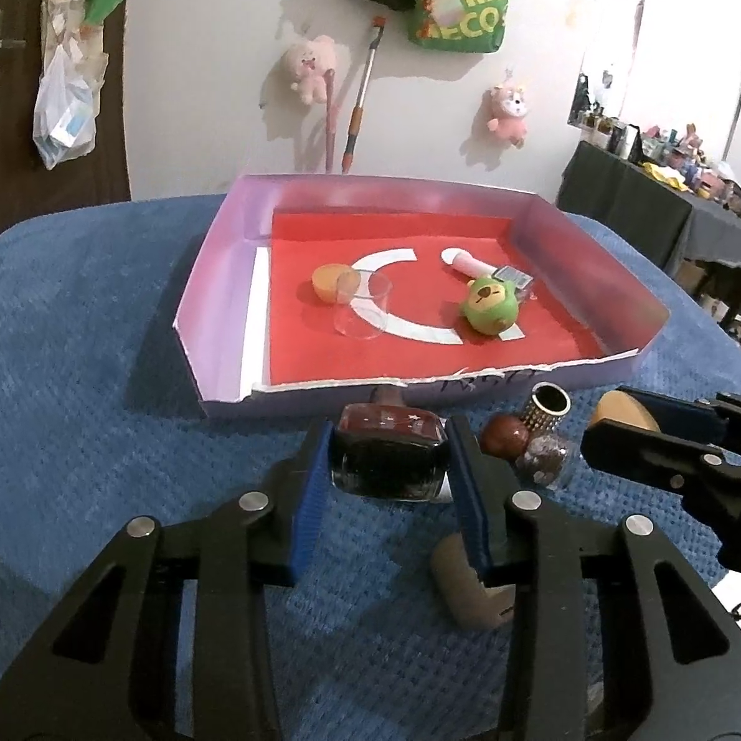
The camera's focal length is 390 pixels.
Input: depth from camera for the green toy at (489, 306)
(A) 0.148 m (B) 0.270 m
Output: B
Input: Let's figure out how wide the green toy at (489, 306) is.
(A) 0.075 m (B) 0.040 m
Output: B
